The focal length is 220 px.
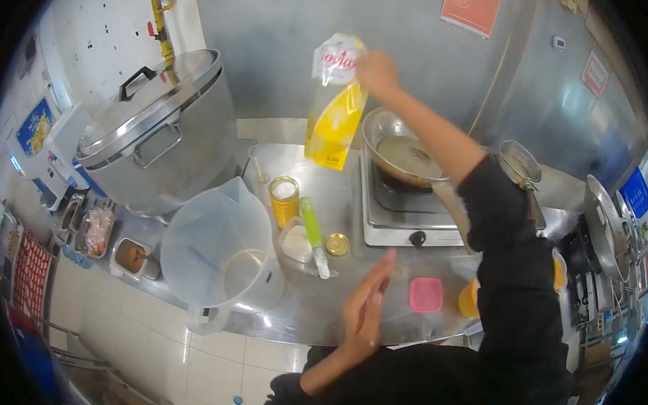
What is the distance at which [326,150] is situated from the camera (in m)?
0.417

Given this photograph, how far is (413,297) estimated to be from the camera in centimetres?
51.9

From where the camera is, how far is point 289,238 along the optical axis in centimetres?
54.0

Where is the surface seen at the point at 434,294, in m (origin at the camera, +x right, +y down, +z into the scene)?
(0.301, 0.251, 0.515)

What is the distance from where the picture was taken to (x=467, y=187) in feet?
0.710

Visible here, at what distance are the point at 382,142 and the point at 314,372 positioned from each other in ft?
1.929

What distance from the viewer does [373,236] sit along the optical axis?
1.818 feet

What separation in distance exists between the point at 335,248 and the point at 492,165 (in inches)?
18.84

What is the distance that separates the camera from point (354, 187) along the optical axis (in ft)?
2.631

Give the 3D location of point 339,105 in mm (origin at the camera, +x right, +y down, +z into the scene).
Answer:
(28, -177, 377)

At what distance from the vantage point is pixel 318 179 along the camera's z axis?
91.7 cm

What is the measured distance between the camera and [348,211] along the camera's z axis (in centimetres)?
78.3

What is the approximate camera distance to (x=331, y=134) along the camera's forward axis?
0.398 metres

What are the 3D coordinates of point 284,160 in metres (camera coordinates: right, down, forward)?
(-0.168, -0.180, 0.935)
